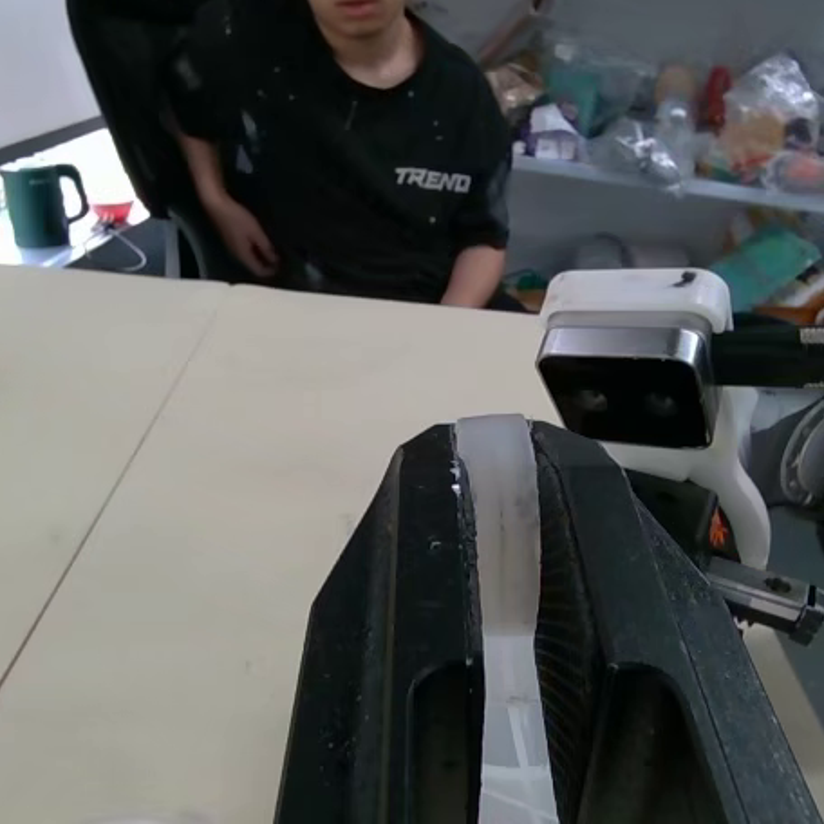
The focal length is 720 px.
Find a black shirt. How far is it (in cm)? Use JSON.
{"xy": [369, 183], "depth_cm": 98.6}
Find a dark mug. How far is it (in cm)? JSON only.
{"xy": [35, 201], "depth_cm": 139.6}
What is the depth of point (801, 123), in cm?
137.1
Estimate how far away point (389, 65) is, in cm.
93.8
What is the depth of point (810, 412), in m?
0.26
